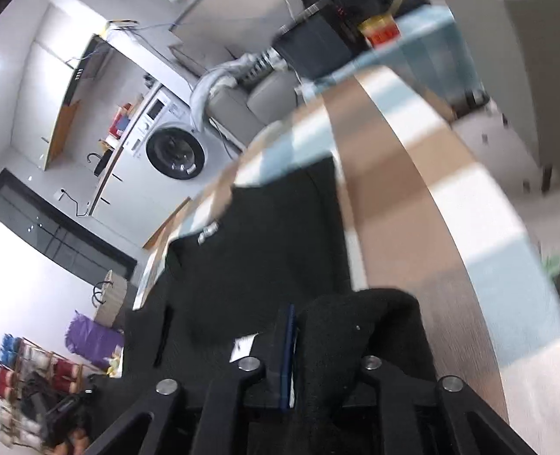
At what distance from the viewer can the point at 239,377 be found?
7.0 centimetres

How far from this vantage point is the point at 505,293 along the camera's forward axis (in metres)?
0.100

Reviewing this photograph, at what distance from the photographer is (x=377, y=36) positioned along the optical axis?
0.610m

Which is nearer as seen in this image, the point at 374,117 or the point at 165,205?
the point at 374,117

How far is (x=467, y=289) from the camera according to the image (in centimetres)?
11.9

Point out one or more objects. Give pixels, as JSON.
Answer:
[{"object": "white label", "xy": [242, 345]}]

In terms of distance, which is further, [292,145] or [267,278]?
[292,145]

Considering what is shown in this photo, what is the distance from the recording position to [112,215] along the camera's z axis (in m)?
2.569

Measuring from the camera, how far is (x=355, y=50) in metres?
0.679

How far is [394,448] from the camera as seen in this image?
39 mm

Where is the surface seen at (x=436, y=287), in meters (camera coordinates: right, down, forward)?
(0.090, 0.034, 0.133)

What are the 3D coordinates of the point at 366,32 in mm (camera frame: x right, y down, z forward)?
(239, -594, 615)

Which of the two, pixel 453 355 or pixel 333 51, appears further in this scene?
pixel 333 51

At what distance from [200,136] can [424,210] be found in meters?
1.855

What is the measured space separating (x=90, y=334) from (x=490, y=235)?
74.66 inches

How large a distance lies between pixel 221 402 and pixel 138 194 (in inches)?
105.30

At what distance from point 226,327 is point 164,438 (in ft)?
0.635

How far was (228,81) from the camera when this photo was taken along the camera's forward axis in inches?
54.81
